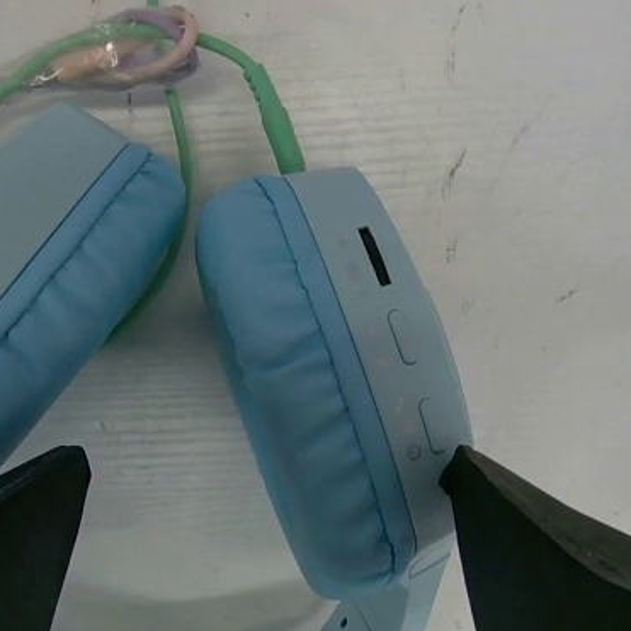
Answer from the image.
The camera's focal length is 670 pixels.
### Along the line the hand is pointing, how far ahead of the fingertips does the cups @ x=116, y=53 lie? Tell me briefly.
The remaining forward travel before the fingers are even with the cups @ x=116, y=53 is 12.6 cm.

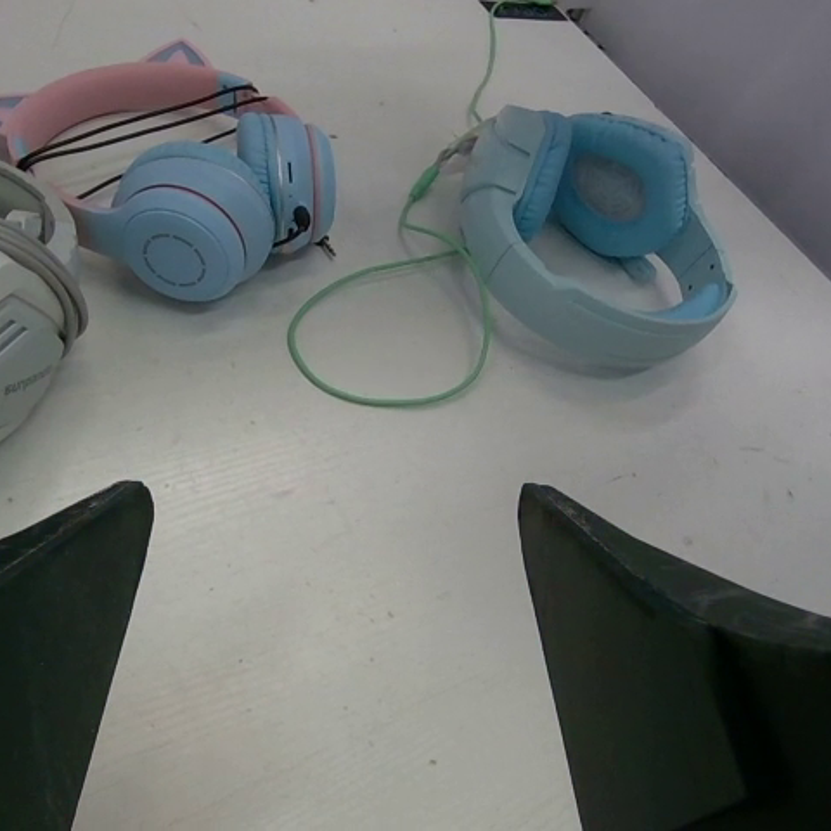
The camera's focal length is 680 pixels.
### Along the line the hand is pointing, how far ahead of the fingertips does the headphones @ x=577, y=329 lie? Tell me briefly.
The remaining forward travel before the fingers are even with the headphones @ x=577, y=329 is 21.9 cm.

